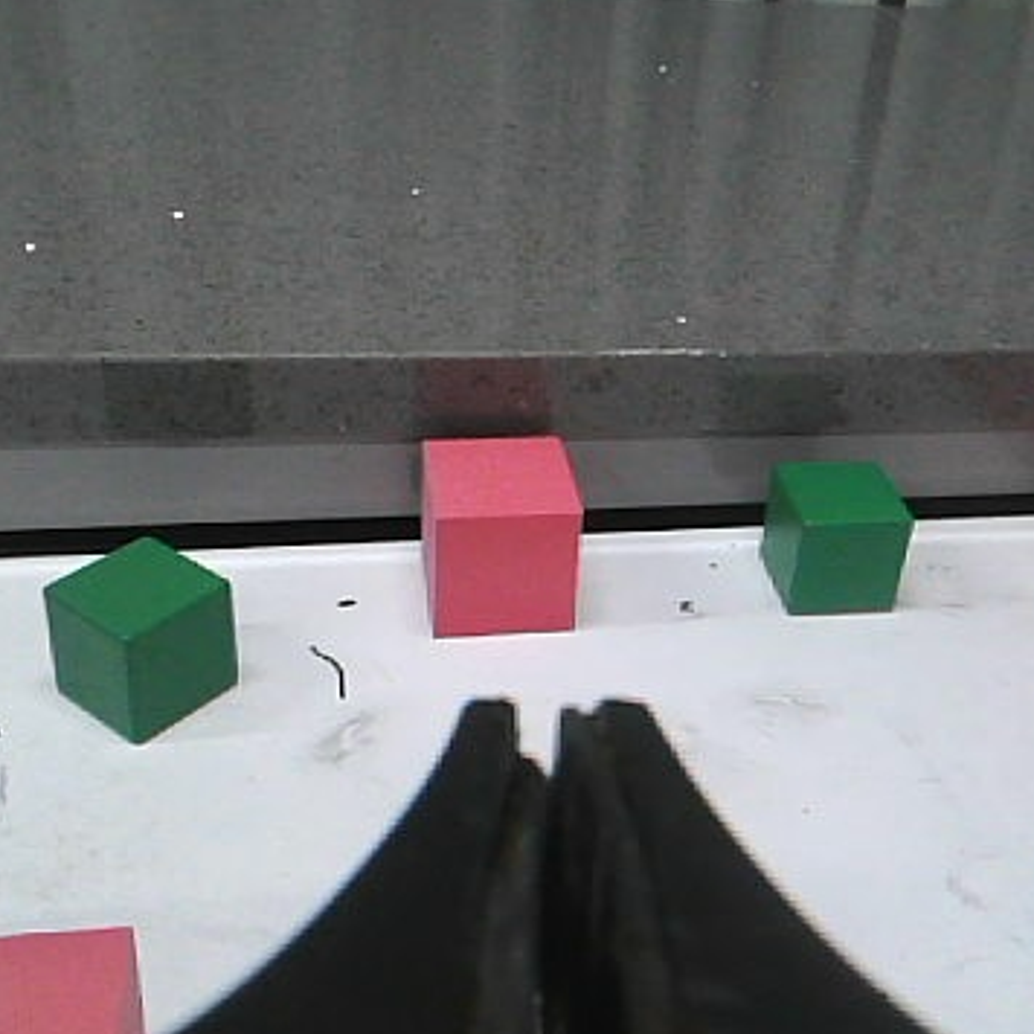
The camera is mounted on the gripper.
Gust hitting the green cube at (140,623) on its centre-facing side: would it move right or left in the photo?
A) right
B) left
B)
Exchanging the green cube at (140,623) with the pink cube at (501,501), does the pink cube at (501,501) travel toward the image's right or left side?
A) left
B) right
A)
